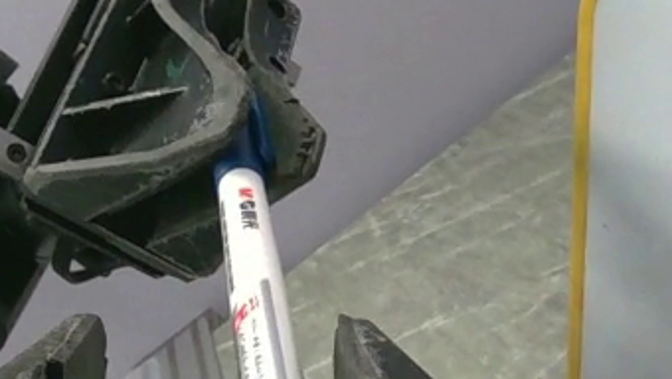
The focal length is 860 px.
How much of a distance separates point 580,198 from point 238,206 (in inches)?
7.45

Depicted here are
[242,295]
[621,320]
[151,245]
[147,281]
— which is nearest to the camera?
[242,295]

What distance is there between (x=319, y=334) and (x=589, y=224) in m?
0.388

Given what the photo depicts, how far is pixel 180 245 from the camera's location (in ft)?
0.766

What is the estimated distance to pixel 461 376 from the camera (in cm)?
55.9

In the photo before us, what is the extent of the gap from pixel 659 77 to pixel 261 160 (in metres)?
0.155

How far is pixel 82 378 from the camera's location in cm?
13.1

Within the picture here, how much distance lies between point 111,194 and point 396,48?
55.9cm

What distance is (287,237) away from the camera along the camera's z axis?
0.783 metres

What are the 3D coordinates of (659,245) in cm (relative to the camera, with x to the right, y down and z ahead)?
(10.5, 1.9, 29.2)

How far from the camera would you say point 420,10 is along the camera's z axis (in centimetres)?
74.3

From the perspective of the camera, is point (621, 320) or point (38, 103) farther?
point (621, 320)

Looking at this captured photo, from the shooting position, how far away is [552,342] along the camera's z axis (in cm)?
53.5

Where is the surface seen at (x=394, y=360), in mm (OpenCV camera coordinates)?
(8, 24, 119)

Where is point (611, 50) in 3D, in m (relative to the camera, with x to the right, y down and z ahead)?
(0.092, -0.047, 0.303)

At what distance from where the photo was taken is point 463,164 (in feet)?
2.413

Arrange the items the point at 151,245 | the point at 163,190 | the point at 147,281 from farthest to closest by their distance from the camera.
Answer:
the point at 147,281, the point at 151,245, the point at 163,190

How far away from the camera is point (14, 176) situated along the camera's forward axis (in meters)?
0.239

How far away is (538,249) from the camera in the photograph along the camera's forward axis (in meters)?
0.605

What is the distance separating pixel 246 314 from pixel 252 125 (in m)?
0.063

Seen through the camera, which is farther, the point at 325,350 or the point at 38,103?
the point at 325,350

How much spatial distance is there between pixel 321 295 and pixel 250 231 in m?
0.563
